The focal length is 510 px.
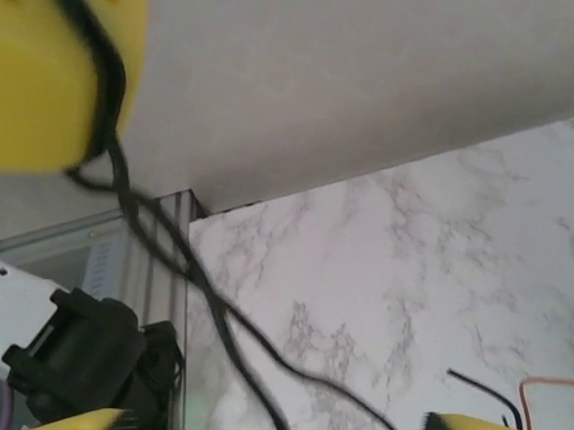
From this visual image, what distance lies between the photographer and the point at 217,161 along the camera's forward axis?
2.081 feet

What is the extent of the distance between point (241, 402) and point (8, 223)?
0.43 metres

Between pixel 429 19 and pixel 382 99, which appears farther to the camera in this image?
pixel 382 99

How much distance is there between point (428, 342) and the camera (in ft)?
1.37

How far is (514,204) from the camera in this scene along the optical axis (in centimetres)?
50.7

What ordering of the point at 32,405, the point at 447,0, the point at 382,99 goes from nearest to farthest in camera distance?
the point at 32,405 < the point at 447,0 < the point at 382,99

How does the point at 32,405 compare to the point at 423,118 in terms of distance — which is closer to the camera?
the point at 32,405

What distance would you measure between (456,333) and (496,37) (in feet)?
1.14

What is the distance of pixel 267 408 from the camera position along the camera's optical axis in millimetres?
409

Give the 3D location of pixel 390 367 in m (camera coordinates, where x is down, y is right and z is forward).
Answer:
(0.126, 0.085, 0.410)

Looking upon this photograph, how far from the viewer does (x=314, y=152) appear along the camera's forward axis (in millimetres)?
643

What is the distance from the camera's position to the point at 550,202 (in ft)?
1.63

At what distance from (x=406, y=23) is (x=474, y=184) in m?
0.19

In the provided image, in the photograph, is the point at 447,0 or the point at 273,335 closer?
the point at 273,335

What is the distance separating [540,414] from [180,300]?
342 mm

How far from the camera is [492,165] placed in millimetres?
555

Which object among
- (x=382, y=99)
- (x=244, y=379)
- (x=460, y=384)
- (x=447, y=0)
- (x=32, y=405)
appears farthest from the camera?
(x=382, y=99)

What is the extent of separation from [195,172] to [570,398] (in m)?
0.47

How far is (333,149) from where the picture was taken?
25.35 inches

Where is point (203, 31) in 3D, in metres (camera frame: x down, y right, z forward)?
(-0.188, -0.086, 0.526)

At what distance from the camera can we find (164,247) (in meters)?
0.59

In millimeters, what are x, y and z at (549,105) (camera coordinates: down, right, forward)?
(-136, 326, 641)

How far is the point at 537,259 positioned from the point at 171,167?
0.42 metres
